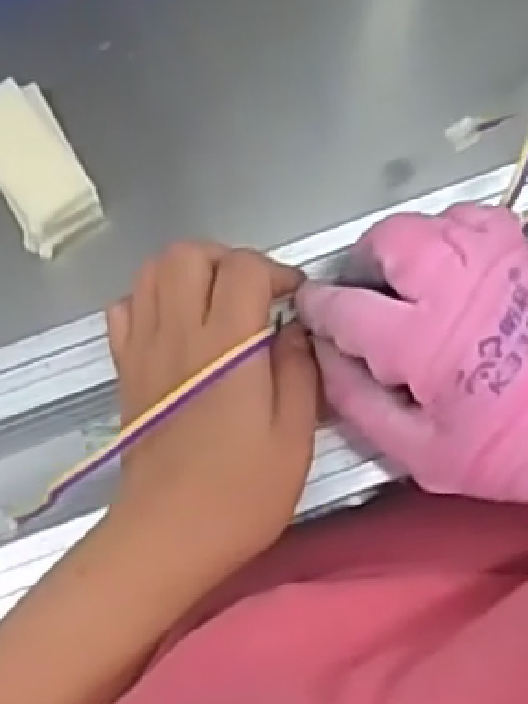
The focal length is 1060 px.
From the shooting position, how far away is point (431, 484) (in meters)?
0.383

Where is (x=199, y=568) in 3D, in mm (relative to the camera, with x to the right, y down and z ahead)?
(-22, 73, 364)

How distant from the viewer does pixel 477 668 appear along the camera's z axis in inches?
11.11

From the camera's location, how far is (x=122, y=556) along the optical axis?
0.360 metres

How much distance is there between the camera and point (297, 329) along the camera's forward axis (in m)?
0.397

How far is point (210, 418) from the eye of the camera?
1.234 feet

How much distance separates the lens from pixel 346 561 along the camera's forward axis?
1.318 ft

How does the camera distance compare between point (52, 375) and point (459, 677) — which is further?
point (52, 375)

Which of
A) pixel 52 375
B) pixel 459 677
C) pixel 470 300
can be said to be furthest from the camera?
pixel 52 375

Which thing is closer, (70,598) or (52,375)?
(70,598)

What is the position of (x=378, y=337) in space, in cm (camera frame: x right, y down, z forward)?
(3.8, -0.5, 35.7)

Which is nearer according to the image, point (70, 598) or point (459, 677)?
point (459, 677)

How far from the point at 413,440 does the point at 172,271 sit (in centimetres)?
10.6

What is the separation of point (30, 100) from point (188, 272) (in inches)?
7.64

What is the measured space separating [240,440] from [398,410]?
0.056 meters

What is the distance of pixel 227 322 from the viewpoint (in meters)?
0.380

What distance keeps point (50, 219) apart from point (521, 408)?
26.6 centimetres

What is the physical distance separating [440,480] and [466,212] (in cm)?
9.6

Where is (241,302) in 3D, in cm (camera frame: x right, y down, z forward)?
(-0.8, -1.8, 38.2)

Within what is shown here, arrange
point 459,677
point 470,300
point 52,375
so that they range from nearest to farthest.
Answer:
point 459,677 < point 470,300 < point 52,375

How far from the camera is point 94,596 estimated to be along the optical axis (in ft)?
1.165

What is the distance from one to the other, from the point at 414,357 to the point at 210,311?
0.077 m

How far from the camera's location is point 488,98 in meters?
0.728
